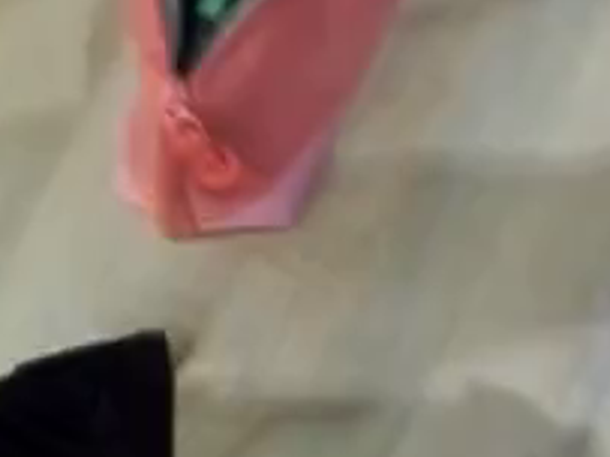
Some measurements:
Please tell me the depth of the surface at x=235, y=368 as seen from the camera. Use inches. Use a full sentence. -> The surface at x=235, y=368 sits 17.7 inches from the camera.
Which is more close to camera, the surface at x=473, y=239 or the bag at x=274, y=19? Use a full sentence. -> Measured from the camera, the closer of the surface at x=473, y=239 and the bag at x=274, y=19 is the bag at x=274, y=19.
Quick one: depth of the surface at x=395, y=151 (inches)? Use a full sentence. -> The camera is separated from the surface at x=395, y=151 by 18.7 inches.
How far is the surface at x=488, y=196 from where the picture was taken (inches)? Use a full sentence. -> The distance from the camera to the surface at x=488, y=196 is 18.5 inches.
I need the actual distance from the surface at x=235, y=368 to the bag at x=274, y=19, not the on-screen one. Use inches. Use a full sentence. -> The surface at x=235, y=368 and the bag at x=274, y=19 sit about 5.7 inches from each other.
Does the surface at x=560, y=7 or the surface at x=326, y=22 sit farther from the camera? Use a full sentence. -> Of the pair the surface at x=560, y=7 and the surface at x=326, y=22, the one farther out is the surface at x=560, y=7.
